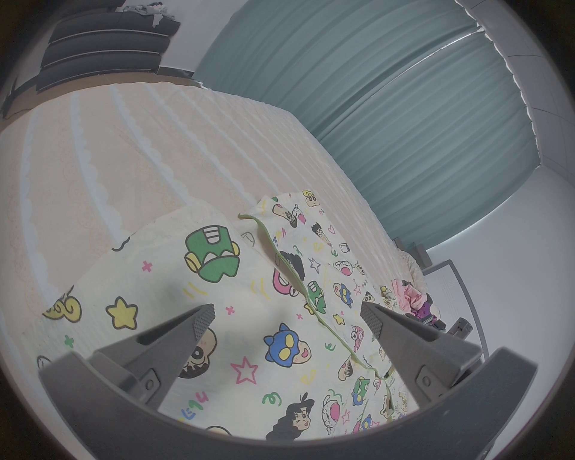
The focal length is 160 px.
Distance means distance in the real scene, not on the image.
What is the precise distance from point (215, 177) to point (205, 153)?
51mm

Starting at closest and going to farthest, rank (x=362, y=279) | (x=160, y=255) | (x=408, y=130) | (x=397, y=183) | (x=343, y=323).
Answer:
(x=160, y=255) → (x=343, y=323) → (x=362, y=279) → (x=408, y=130) → (x=397, y=183)

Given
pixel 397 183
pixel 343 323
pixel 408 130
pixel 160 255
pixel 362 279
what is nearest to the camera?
pixel 160 255

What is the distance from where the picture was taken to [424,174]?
1.094 m

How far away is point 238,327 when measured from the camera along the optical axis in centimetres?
11.7

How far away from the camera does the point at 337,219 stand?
42.7 cm

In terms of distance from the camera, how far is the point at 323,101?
1.080 meters

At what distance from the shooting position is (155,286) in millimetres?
88

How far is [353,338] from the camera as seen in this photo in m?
0.217

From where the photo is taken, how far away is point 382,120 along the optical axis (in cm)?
99.5

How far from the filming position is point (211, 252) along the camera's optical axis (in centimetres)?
12.2

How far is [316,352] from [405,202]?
168.5cm

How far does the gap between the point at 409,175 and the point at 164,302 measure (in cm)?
172.0

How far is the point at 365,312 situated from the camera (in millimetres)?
85

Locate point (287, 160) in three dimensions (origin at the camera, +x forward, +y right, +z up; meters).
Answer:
(0.396, 0.001, 0.185)

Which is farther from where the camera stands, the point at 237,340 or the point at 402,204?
the point at 402,204

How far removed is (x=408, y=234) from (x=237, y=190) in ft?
6.423

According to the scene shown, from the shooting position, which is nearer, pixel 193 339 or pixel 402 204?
pixel 193 339

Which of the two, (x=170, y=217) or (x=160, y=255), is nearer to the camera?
(x=160, y=255)

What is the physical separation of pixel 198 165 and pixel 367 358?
1.374 feet

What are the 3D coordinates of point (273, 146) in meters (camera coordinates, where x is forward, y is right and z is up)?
(0.388, -0.035, 0.224)

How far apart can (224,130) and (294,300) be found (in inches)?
12.98

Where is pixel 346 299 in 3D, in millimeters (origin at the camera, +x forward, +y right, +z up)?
(261, 111, -128)
